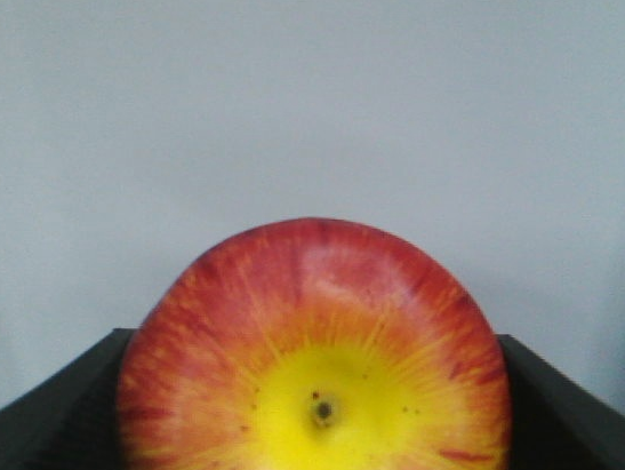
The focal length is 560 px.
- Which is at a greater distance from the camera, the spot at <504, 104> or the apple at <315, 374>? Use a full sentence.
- In this photo, of the spot at <504, 104> and the apple at <315, 374>, the more distant one is the spot at <504, 104>.
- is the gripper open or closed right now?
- open, with its fingers spread apart
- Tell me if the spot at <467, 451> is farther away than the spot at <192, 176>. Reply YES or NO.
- NO
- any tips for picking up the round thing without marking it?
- grip it gently around the sides
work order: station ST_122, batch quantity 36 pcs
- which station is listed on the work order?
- ST_122
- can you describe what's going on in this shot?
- a red and yellow apple fills the lower middle of the view, with its yellow end and a small dark spot facing the camera. dark gripper fingers show on either side of it. the background is a plain, pale grey-blue surface.
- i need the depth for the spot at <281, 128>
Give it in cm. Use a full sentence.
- The photo places the spot at <281, 128> at a depth of 20.4cm.
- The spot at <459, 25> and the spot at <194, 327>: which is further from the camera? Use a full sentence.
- Of the spot at <459, 25> and the spot at <194, 327>, the more distant from the viewpoint is the spot at <459, 25>.
